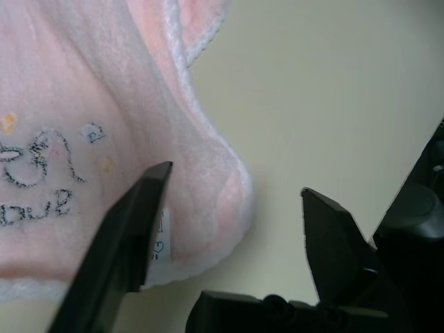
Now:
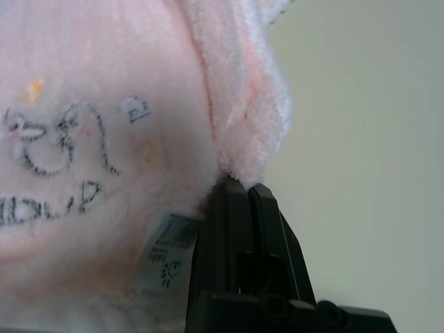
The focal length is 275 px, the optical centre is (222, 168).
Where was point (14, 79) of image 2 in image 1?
out of view
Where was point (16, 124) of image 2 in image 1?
out of view
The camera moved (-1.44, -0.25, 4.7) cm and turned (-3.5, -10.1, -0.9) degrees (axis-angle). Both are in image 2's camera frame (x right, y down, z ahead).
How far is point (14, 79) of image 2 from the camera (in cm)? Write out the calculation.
Same point in image 1: out of view, so can't triangulate
Depth by eye: about 14.4 cm
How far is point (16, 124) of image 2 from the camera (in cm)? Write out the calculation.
Same point in image 1: out of view, so can't triangulate
Depth by eye: about 14.2 cm
